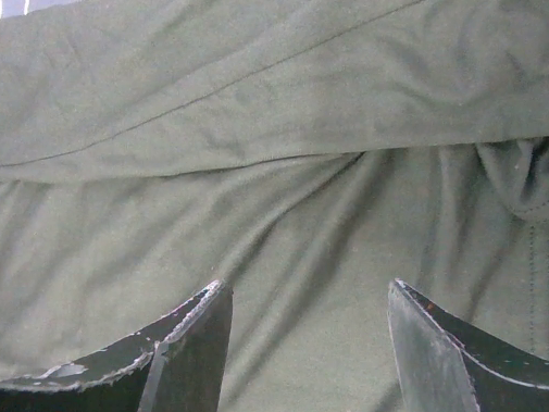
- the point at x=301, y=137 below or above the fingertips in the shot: above
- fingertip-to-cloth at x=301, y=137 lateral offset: left by 0.3cm
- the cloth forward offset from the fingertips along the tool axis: 9.1cm
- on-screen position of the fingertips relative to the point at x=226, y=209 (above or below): below
